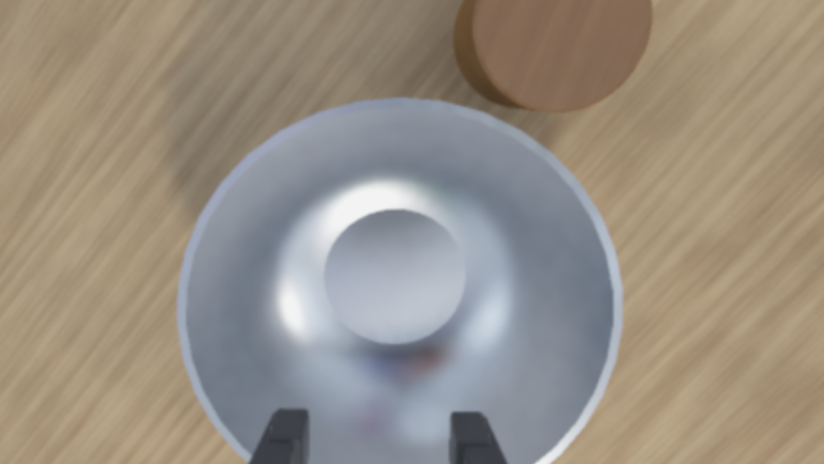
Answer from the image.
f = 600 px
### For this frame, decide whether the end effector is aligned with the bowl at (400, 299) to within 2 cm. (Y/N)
Y

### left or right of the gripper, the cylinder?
right

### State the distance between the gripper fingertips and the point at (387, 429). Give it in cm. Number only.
9.8

